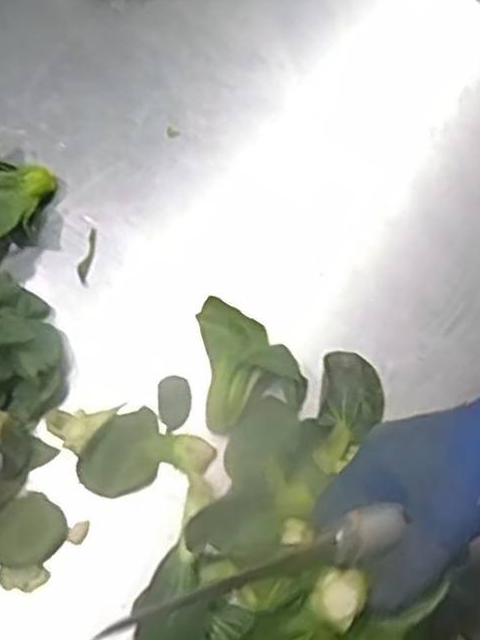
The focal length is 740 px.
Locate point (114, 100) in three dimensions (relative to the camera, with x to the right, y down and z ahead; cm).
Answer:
(-10.2, -17.8, 58.8)

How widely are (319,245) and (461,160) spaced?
5.28 inches

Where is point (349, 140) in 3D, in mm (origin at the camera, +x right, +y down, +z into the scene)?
(84, -139, 558)

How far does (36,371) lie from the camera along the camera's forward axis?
0.492 m

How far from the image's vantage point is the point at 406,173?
0.550 metres

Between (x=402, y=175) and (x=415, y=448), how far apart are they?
249 mm

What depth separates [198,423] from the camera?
0.508 metres

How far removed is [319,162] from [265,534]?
0.268 m

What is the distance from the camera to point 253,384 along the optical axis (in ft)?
1.602

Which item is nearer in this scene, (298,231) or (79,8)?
(298,231)

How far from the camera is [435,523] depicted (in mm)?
348

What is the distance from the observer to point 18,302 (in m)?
0.520

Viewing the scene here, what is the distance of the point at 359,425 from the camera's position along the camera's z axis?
0.495 meters

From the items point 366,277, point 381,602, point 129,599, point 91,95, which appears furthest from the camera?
point 91,95

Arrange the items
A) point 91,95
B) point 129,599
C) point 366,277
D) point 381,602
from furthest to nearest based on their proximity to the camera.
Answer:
1. point 91,95
2. point 366,277
3. point 129,599
4. point 381,602

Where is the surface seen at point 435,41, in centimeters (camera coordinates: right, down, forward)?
(16.4, -23.3, 59.1)

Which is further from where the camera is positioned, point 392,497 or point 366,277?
point 366,277

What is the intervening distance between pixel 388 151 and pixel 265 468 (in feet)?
0.841

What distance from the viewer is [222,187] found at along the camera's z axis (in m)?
0.555

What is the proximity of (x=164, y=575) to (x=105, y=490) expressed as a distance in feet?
0.220

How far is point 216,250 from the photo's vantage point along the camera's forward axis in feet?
1.773

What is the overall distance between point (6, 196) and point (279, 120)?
21.2 centimetres

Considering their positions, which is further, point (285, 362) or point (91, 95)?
point (91, 95)
